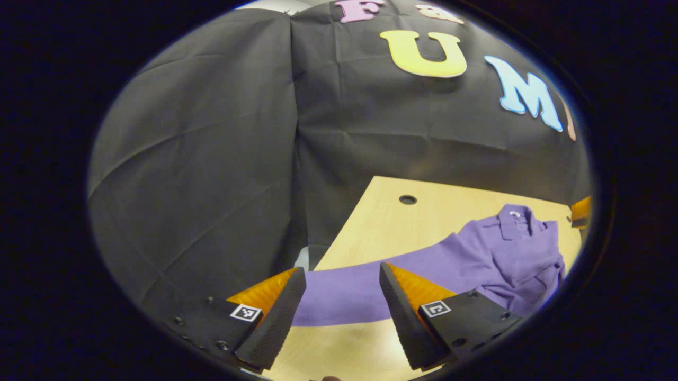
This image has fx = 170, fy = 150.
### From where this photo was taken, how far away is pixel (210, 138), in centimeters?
47.1 cm

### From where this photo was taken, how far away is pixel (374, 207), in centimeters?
52.6 cm

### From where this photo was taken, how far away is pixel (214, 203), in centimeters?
53.8 cm

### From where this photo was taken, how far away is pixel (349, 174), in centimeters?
85.8 cm

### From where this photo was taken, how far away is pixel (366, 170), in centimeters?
79.9 cm

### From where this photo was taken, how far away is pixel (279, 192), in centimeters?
86.6 cm

